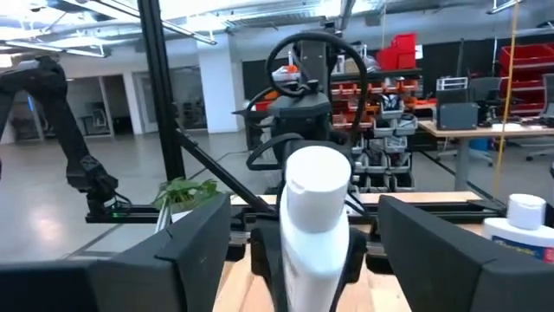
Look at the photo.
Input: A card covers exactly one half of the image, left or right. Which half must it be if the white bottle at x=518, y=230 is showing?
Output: left
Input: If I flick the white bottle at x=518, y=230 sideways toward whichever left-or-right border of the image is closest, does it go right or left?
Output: right
